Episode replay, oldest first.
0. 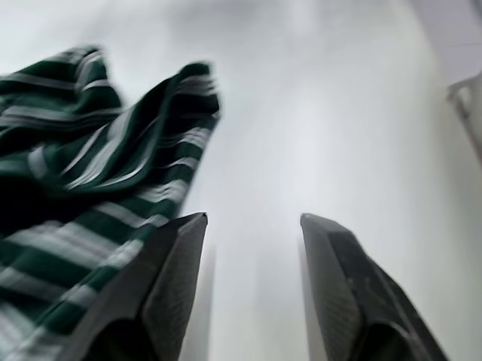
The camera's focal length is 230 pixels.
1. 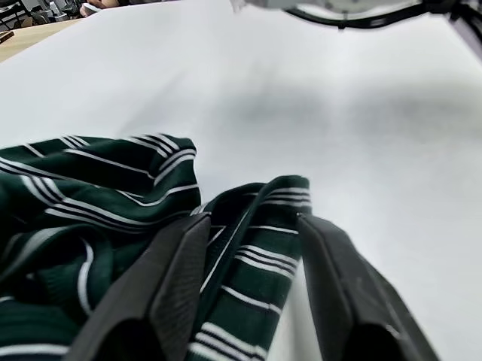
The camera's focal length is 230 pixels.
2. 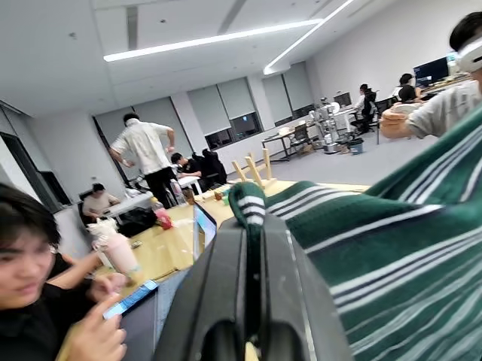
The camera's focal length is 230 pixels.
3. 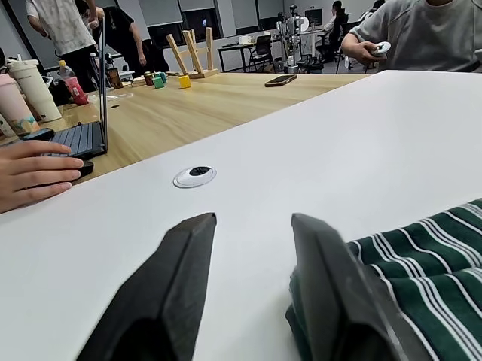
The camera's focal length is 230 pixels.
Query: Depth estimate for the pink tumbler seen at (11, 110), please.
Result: Approx. 67.4 cm.
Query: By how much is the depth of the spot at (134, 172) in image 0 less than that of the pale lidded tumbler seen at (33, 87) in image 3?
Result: 64.7 cm.
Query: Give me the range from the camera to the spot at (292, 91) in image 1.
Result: Approx. 22.5 cm.
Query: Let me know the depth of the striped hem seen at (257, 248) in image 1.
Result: Approx. 10.9 cm.
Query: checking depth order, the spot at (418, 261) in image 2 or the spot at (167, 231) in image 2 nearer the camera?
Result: The spot at (418, 261) in image 2.
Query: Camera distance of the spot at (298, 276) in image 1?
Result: Approx. 10.3 cm.
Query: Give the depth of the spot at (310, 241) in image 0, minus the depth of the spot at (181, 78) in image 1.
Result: -17.6 cm.
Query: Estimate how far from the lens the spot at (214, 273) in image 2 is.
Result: Approx. 6.4 cm.
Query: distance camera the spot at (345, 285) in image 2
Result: Approx. 11.9 cm.
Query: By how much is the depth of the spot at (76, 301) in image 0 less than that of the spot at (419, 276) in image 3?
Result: 3.3 cm.
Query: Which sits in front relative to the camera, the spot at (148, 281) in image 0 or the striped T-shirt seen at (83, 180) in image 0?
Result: The spot at (148, 281) in image 0.
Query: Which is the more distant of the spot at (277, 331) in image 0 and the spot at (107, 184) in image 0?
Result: The spot at (107, 184) in image 0.
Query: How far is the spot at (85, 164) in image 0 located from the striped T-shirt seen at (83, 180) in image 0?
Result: Approx. 1.7 cm.
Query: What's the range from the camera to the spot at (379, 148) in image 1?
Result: Approx. 16.5 cm.
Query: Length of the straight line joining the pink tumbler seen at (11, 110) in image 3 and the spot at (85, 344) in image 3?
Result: Approx. 96.4 cm.
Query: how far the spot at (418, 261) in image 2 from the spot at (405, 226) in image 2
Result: Approx. 1.9 cm.
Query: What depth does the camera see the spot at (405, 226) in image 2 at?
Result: Approx. 12.4 cm.
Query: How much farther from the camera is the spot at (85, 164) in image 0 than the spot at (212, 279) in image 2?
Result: 8.1 cm.
